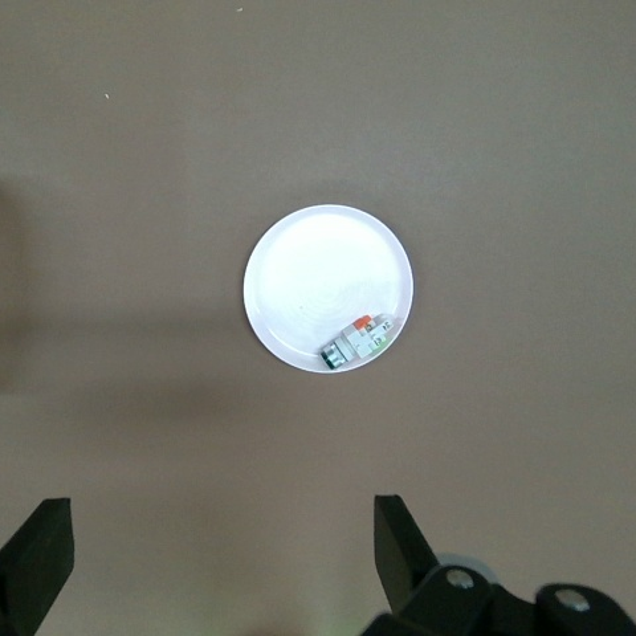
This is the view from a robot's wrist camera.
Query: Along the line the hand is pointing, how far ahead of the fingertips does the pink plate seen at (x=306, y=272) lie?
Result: 0.418 m.
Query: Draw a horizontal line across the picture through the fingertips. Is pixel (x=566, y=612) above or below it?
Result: Below.
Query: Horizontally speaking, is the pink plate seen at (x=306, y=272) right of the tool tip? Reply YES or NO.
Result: YES
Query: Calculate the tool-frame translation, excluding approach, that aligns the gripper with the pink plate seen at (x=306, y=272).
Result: Right 0.070 m, then up 0.065 m.
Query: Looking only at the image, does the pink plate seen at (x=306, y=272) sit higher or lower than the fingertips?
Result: Higher.
